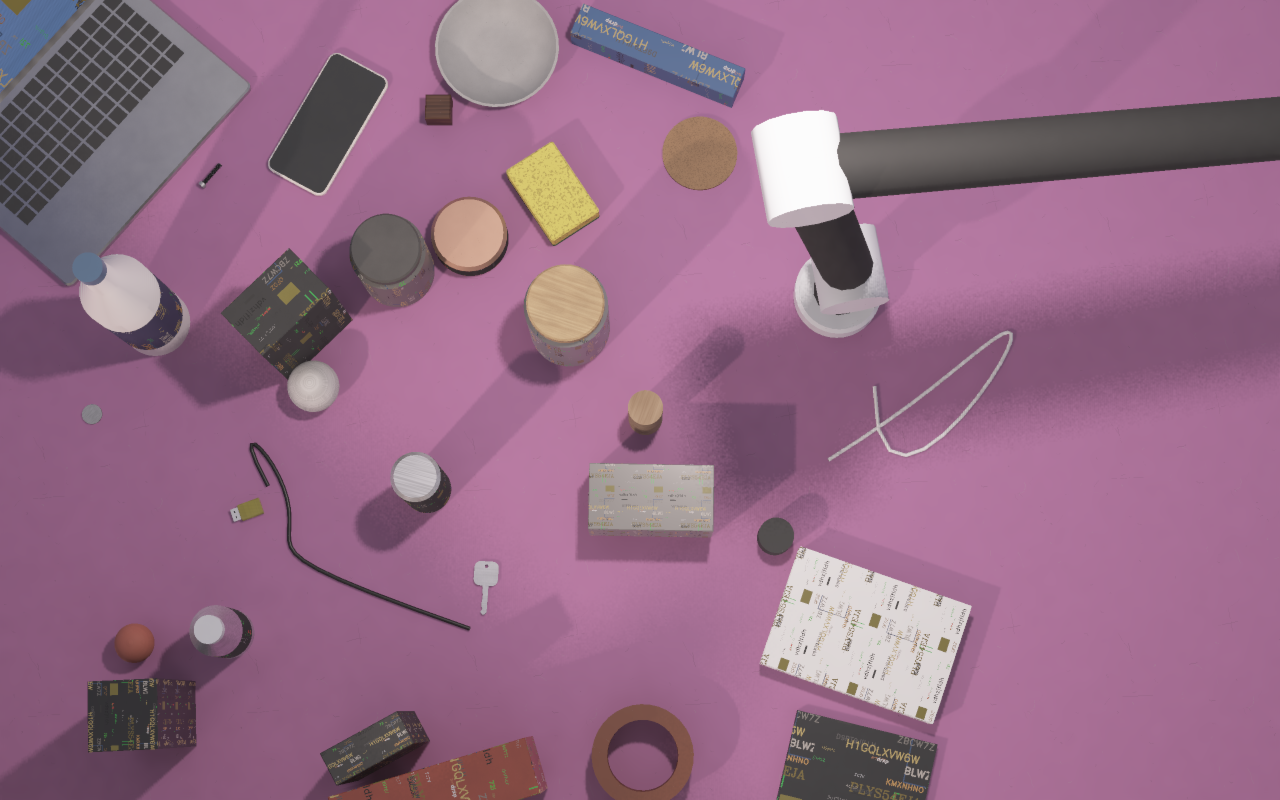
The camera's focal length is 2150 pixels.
Please report the distance between the lens and the box at 287,314.
A. 3.25 meters
B. 1.53 meters
C. 2.23 meters
D. 1.05 meters
C.
What is the depth value of the jar at 567,315?
A. 3.23 meters
B. 2.25 meters
B.
distance camera the cylinder at 645,412
A. 1.45 meters
B. 2.31 meters
B.
